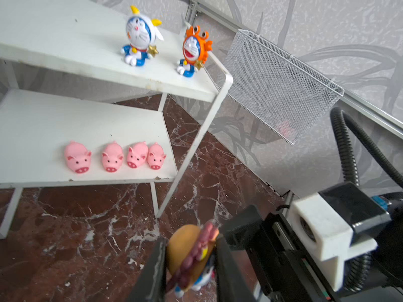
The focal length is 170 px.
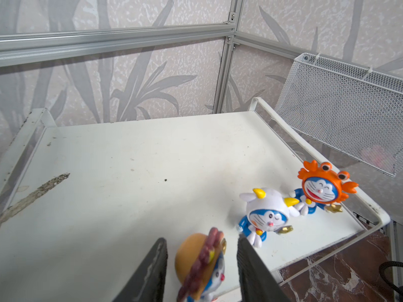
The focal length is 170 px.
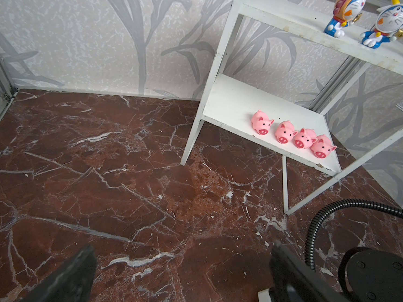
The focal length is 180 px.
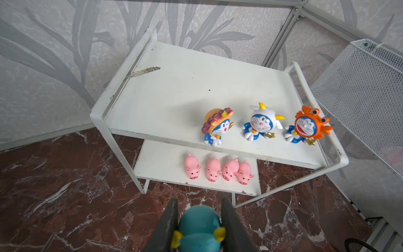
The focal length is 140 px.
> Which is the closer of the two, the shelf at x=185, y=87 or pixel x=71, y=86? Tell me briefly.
the shelf at x=185, y=87
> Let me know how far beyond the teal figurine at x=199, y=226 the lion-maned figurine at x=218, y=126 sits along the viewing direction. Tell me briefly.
by 0.067 m
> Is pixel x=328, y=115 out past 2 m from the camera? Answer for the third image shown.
nope
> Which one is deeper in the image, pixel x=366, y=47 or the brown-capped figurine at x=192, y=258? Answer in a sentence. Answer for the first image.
Pixel x=366, y=47 is deeper.
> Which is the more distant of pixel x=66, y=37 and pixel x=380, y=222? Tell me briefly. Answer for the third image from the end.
Farther: pixel x=66, y=37
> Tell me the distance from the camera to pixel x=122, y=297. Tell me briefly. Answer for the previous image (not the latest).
Around 0.280 m.
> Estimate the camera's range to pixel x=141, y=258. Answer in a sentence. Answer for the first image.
It's 0.357 m away.
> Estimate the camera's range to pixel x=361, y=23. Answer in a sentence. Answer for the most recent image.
It's 0.448 m away.
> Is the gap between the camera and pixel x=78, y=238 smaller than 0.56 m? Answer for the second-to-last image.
yep
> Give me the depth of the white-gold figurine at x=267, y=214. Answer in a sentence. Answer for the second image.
The camera is 0.113 m from the white-gold figurine at x=267, y=214.
